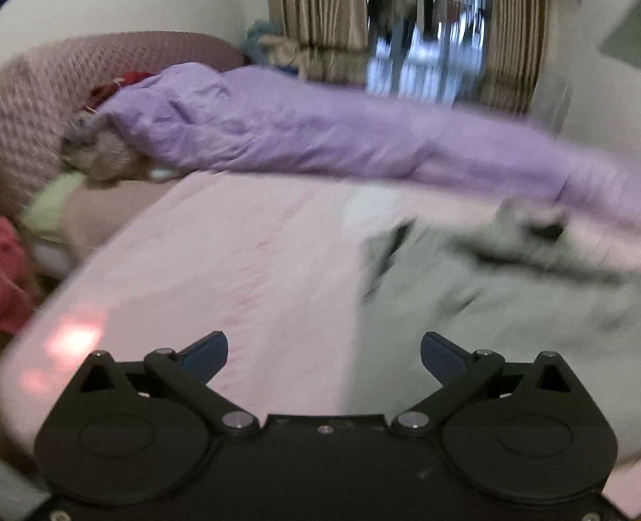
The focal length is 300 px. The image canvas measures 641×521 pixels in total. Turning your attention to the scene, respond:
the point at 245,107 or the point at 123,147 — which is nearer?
the point at 123,147

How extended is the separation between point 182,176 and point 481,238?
0.64m

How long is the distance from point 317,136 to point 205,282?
41.3 centimetres

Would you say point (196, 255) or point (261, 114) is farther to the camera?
point (261, 114)

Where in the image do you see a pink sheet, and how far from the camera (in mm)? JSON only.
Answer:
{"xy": [224, 256], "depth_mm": 382}

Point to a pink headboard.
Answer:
[60, 83]

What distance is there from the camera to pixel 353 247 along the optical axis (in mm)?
408

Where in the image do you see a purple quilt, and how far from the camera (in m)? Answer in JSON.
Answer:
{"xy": [280, 132], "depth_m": 0.616}

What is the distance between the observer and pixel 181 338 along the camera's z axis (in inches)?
10.72

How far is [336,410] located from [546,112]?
110.46 inches

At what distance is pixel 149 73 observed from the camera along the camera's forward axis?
0.79 meters

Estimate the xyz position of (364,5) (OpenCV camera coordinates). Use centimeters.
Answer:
(29.2, -208.5, 177.7)

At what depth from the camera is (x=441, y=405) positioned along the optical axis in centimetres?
6.4

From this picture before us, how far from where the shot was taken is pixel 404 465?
0.05 metres

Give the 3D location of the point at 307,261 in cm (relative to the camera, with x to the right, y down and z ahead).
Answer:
(-2.7, 0.1, 38.0)

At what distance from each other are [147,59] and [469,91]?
9.095ft

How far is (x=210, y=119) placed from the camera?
2.250ft

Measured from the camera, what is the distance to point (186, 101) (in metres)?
0.68

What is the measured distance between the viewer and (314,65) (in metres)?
2.04

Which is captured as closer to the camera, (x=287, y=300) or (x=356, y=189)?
(x=287, y=300)
